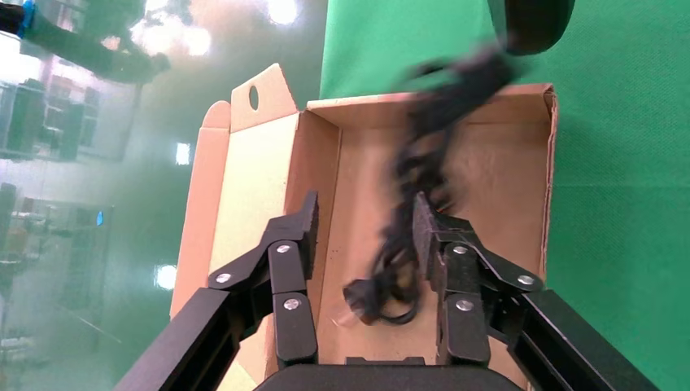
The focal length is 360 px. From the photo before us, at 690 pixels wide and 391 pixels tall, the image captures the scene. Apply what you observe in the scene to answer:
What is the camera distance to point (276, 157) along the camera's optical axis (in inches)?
12.29

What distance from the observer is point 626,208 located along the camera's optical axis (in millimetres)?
210

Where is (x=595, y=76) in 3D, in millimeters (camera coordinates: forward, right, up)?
(225, 160, 79)

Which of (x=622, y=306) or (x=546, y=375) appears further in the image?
(x=622, y=306)

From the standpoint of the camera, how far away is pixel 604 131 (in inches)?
8.66

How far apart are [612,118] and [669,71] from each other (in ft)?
0.120

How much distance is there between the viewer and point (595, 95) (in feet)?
0.736

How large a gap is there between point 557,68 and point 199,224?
14.58 inches

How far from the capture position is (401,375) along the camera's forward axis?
7.2 centimetres

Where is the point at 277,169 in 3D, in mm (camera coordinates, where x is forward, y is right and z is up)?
(309, -60, 27)

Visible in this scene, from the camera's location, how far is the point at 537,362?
0.097 metres

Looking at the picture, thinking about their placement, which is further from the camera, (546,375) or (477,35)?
(477,35)

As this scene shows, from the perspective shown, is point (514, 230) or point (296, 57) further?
point (296, 57)

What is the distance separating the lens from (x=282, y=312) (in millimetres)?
94

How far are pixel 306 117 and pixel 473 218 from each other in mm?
154

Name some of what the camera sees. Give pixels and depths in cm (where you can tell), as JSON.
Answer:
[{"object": "power cord", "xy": [399, 261]}, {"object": "box", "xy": [504, 162], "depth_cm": 24.6}]

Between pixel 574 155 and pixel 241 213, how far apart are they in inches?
11.38

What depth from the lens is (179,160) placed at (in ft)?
1.533
